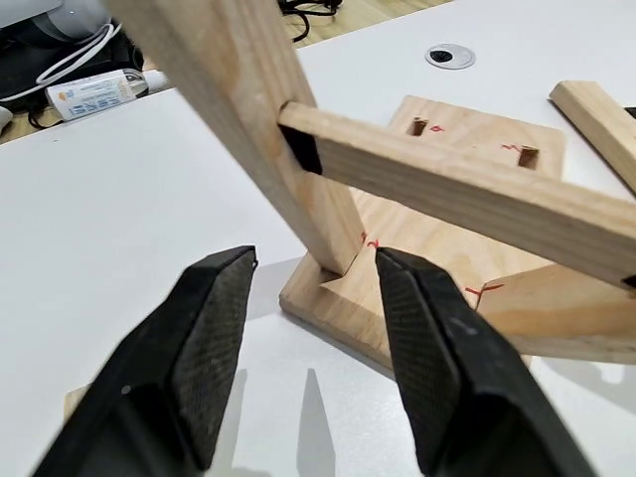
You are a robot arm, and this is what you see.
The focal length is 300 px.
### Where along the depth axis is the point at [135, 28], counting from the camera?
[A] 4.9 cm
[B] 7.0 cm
B

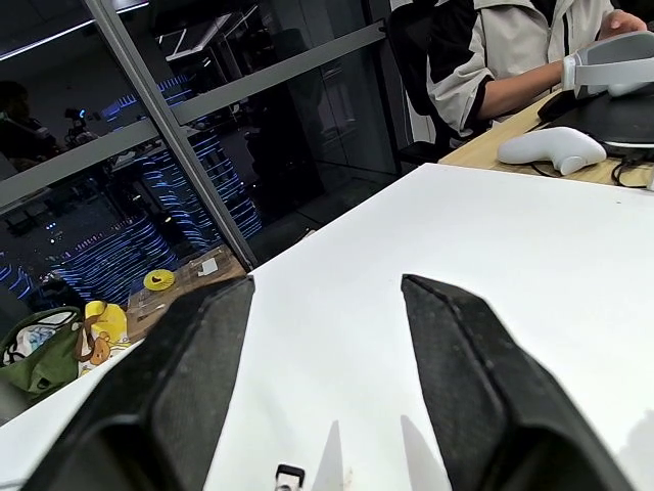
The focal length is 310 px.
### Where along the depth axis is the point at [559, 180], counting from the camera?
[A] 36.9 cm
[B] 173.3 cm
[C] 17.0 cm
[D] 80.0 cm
A

